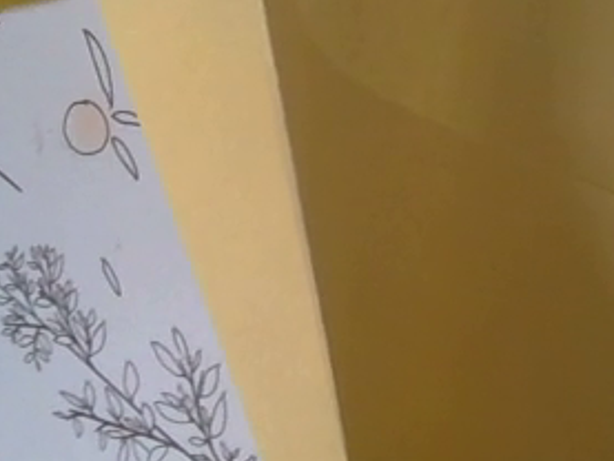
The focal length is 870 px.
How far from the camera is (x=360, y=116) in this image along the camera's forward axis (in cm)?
10.3

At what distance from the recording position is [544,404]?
0.312ft

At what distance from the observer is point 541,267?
9.4 cm

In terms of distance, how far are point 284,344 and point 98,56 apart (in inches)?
1.92

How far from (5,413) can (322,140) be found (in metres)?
0.07

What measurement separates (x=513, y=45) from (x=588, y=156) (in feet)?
0.05

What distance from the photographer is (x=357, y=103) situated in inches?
4.06

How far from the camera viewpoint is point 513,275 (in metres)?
0.10

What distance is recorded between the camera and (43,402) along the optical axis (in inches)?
5.27

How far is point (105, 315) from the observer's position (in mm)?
126

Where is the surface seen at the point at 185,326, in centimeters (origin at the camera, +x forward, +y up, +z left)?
(12.0, -1.3, 1.6)

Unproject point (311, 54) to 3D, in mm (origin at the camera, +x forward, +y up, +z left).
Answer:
(106, 22, -1)

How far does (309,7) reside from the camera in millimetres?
105

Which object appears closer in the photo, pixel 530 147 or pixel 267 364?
pixel 530 147

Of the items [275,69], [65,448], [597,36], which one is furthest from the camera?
[65,448]

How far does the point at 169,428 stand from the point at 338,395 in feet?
0.09

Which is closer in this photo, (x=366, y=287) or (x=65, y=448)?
(x=366, y=287)

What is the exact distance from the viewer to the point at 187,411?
0.395ft

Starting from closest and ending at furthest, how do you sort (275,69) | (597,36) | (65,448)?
(597,36), (275,69), (65,448)

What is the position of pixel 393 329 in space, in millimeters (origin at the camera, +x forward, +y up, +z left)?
(103, -12, -10)

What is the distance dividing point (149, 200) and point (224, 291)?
1.7 centimetres

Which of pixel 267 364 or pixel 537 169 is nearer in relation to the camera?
pixel 537 169

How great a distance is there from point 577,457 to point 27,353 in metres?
0.08
